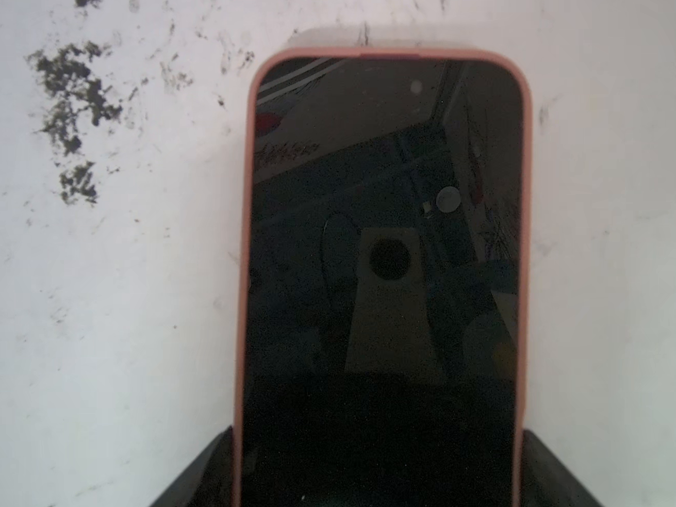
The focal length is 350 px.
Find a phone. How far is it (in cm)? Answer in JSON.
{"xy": [385, 263], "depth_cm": 8.8}
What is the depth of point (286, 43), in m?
0.104
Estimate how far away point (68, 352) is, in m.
0.103
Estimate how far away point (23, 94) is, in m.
0.107
